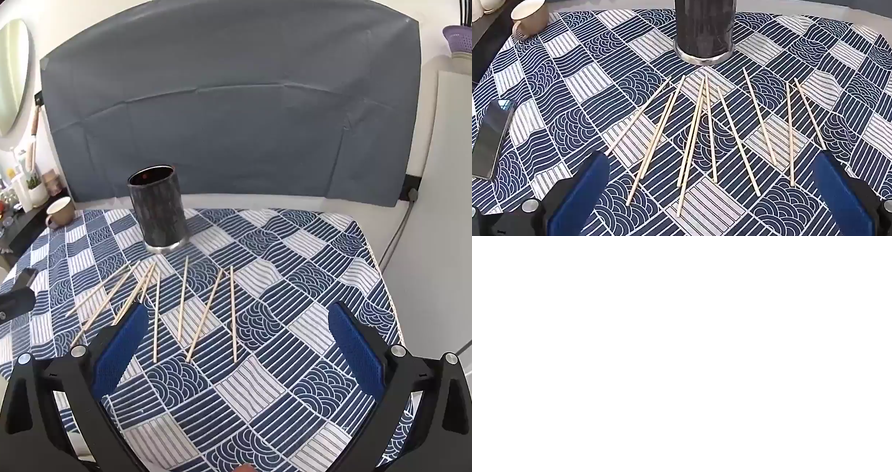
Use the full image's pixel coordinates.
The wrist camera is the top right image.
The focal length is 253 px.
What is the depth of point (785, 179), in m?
0.319
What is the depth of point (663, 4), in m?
0.614
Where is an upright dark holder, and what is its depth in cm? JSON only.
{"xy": [707, 12], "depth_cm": 38.3}
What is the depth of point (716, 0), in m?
0.368
